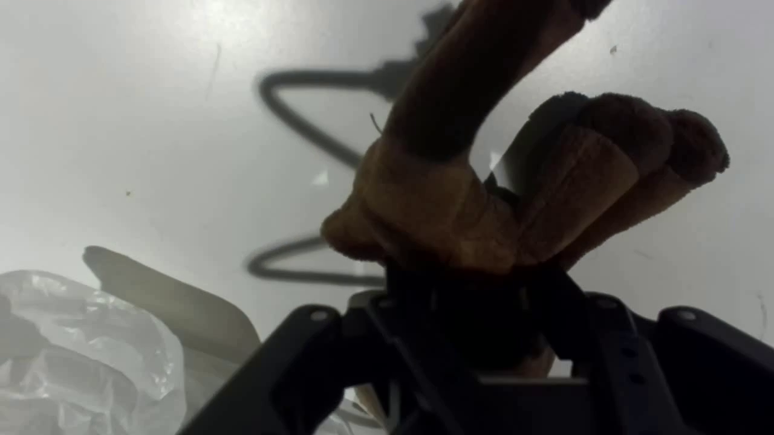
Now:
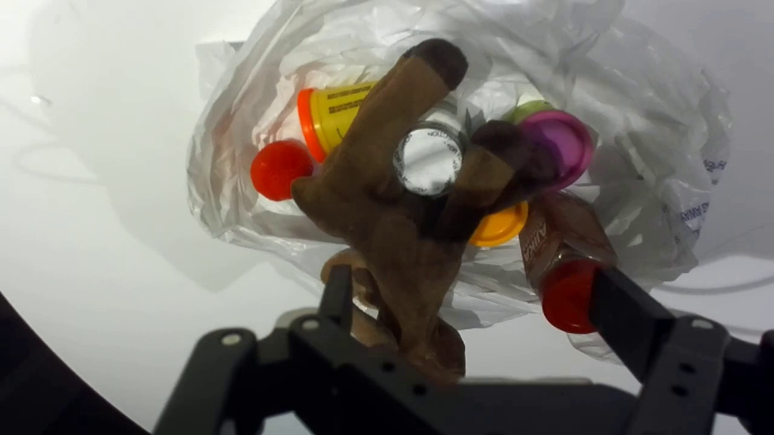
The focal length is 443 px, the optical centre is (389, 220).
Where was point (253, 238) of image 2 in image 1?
out of view
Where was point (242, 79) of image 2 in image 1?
out of view
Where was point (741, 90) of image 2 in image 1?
out of view
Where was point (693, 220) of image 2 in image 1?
out of view
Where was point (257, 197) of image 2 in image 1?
out of view
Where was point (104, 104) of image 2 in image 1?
out of view
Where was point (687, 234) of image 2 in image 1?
out of view
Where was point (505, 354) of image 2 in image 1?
out of view
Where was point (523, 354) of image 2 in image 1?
out of view
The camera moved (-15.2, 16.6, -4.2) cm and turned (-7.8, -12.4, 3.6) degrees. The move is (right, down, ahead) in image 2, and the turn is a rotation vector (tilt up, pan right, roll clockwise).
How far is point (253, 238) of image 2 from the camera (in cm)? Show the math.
In image 1: out of view, so can't triangulate
Depth by eye ≈ 32.1 cm
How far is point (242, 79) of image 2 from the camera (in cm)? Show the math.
In image 1: out of view, so can't triangulate
Depth by eye ≈ 28.2 cm
